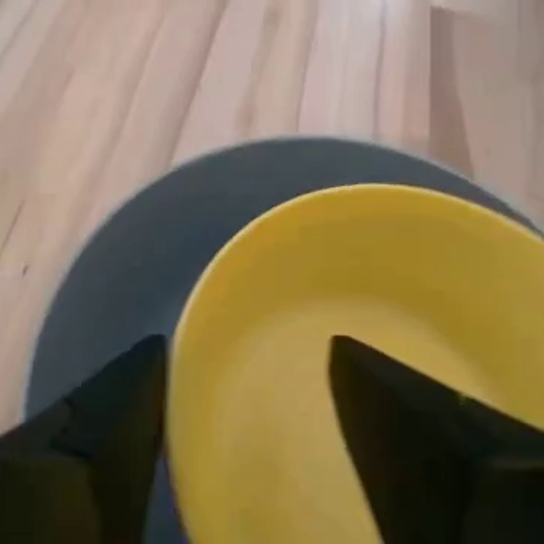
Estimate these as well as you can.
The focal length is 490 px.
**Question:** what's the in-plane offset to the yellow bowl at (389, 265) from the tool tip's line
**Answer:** right: 38 mm, up: 15 mm

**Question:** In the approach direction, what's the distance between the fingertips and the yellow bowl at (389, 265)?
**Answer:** ~25 mm

